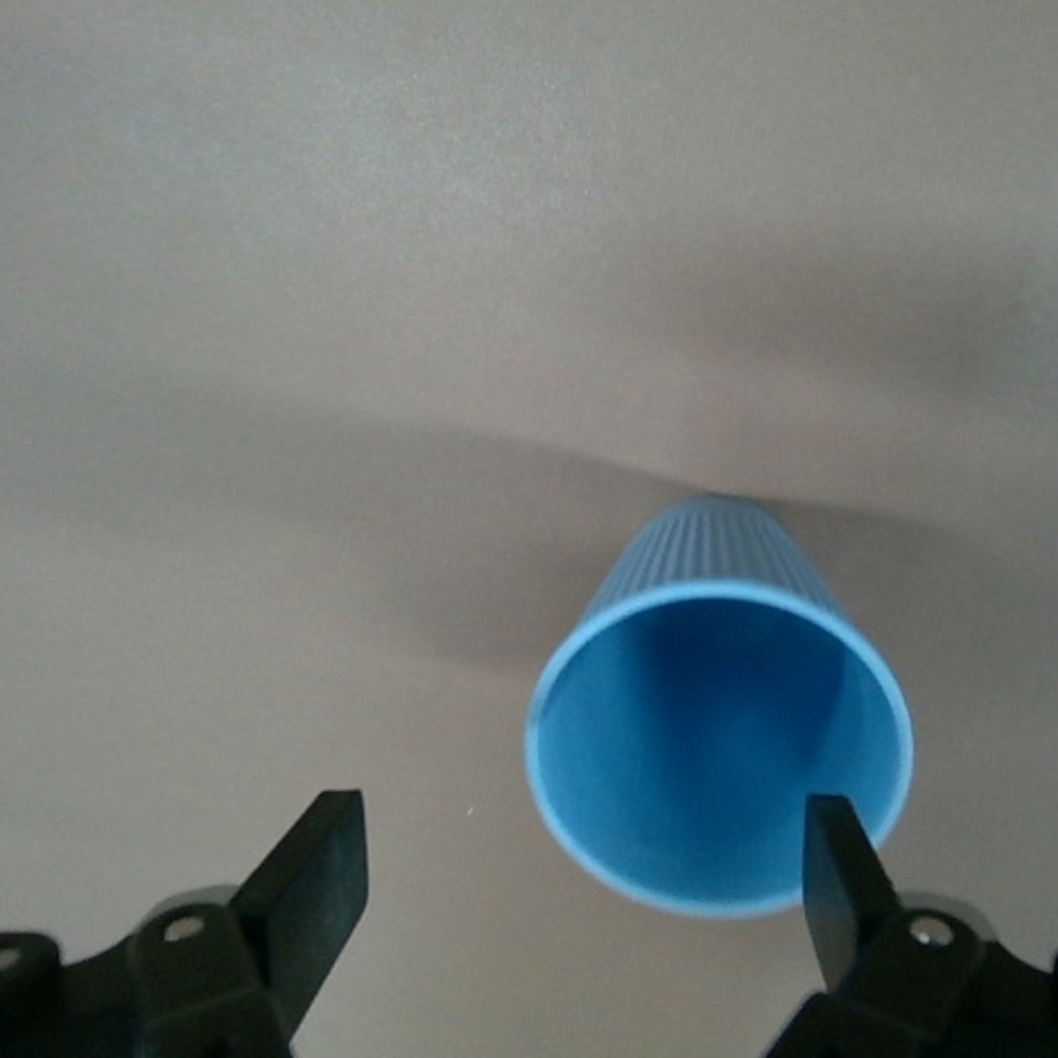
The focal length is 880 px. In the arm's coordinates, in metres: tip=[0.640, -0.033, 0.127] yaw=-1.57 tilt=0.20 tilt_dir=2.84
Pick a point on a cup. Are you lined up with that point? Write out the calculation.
Cup: pixel (722, 731)
Spot straight below the gripper: (630, 599)
Error right in the image ≈ 0.029 m
Error up in the image ≈ -0.029 m
Image right, in the arm's axes = (cos(yaw), sin(yaw)) = (cos(-1.57), sin(-1.57)) = (0.001, -1.000)
Image up, in the arm's axes = (-sin(yaw), cos(yaw)) = (1.000, 0.001)
Move = error right × image right + error up × image up = 0.029 × (0.001, -1.000) + (-0.029) × (1.000, 0.001) = (-0.029, -0.029) m
New position = tip + move = (0.640, -0.033) + (-0.029, -0.029) = (0.611, -0.062) m
Length of the move = √((-0.029)² + (-0.029)²) = 0.041 m
Lined up (within 0.02 m)? 0.041 ≥ 0.02, so no
